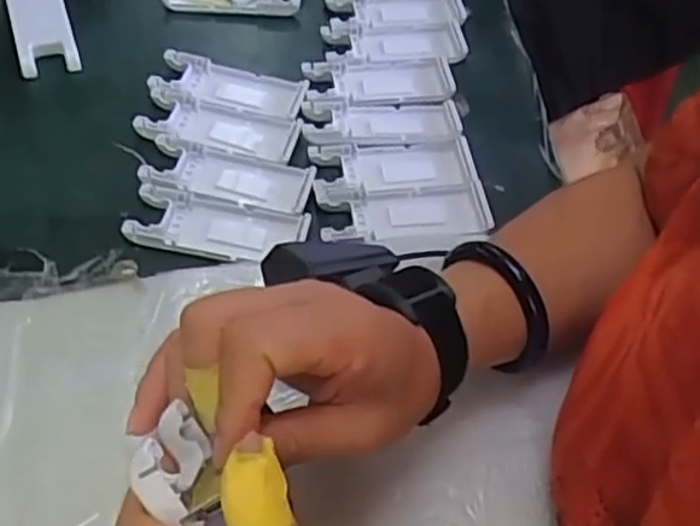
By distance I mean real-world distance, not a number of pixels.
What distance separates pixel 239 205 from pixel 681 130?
25.1 centimetres

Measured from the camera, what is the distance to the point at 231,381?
24.6 centimetres

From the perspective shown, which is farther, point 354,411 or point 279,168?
point 279,168

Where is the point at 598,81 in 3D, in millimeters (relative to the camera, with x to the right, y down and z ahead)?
(328, -240, 978)

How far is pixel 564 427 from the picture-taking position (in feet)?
1.09

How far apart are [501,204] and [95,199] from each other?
254mm

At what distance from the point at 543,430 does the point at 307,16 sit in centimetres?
36.2

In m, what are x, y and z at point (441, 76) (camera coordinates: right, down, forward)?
(0.066, -0.134, 0.533)

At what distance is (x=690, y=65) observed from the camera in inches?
42.89

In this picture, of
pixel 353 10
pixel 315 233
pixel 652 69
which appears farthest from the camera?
pixel 652 69

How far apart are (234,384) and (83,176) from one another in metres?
0.27

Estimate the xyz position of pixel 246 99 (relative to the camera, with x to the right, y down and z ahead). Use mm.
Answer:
(-71, -113, 511)

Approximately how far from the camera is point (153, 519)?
229 millimetres

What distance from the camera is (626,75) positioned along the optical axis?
3.242ft

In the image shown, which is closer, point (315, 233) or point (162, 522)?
point (162, 522)

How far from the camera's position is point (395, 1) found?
589mm

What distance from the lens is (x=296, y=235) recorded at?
446mm

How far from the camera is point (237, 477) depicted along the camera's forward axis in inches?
8.73

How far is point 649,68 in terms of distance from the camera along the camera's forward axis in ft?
3.27

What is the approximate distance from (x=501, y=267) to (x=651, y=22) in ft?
2.42

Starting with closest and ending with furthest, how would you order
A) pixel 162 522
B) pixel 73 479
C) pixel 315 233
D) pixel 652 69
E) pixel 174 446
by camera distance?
pixel 162 522 → pixel 174 446 → pixel 73 479 → pixel 315 233 → pixel 652 69

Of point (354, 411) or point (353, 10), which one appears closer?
point (354, 411)

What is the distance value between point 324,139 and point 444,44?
14.3 centimetres
